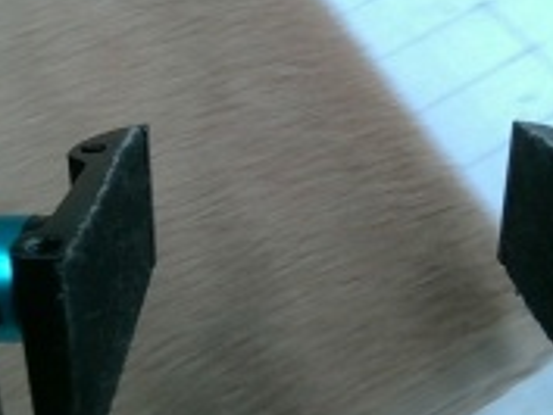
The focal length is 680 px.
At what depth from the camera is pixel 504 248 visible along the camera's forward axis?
0.374 feet

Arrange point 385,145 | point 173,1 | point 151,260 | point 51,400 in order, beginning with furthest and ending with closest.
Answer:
point 173,1
point 385,145
point 151,260
point 51,400

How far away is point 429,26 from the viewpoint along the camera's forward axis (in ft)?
0.61

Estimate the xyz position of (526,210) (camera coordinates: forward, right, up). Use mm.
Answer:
(101, 37, 0)

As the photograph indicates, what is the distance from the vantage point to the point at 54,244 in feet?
0.24

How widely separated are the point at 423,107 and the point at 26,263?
12.8 cm

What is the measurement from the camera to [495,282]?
0.14 m

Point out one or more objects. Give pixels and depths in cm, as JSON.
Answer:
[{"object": "mat", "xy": [54, 4], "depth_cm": 19.7}]

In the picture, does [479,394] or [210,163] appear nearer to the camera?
[479,394]

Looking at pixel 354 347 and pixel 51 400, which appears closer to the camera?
pixel 51 400

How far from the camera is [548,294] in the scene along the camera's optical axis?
0.310 ft

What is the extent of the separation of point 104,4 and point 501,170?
12.0 centimetres

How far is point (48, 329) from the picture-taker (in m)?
0.07

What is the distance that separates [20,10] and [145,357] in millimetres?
119

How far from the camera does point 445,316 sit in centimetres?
13.3

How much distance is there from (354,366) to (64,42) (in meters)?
0.12

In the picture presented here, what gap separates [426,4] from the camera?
19.0 cm

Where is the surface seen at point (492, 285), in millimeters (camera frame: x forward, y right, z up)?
(136, 42, -15)
